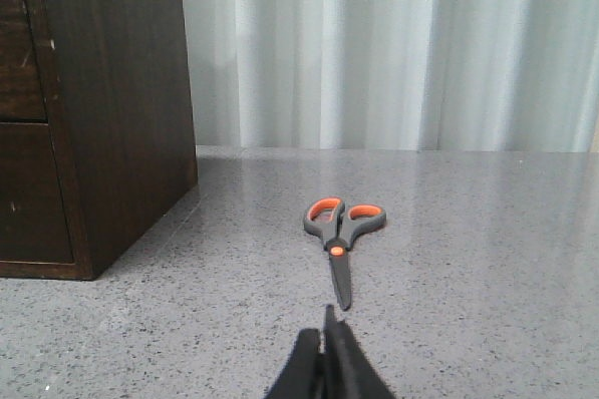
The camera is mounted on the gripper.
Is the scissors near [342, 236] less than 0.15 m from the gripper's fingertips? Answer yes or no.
No
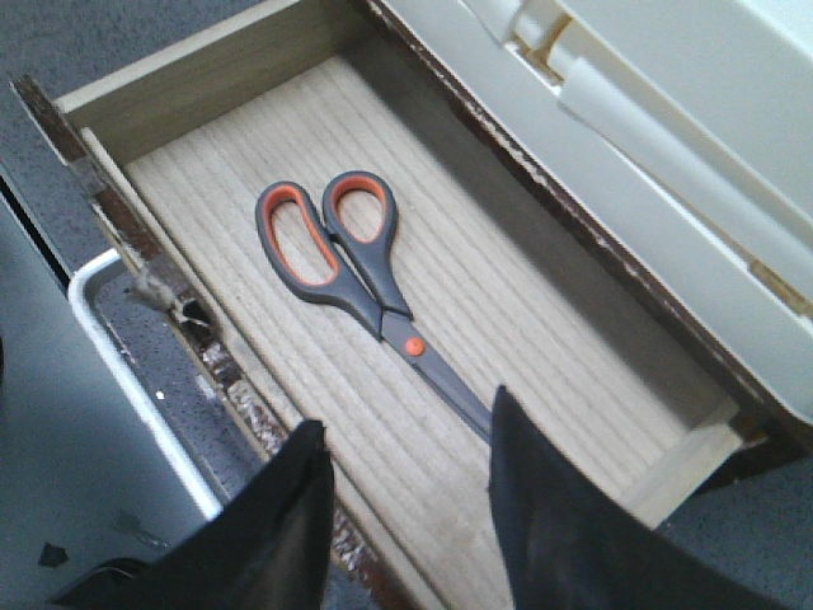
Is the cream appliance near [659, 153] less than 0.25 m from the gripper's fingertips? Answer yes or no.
Yes
